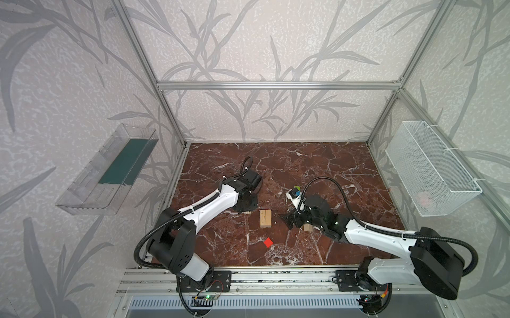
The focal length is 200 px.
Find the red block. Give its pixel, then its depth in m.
(268, 242), 0.849 m
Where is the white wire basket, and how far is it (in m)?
(442, 190), 0.619 m
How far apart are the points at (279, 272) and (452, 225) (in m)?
0.676
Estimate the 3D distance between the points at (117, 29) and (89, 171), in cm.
54.3
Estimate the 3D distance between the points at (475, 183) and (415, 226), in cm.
38.7
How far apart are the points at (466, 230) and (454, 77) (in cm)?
54.9
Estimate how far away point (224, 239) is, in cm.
86.0
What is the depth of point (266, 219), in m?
0.888
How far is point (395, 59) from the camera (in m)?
0.894
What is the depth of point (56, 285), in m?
0.529
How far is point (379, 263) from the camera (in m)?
0.617
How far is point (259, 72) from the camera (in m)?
0.940
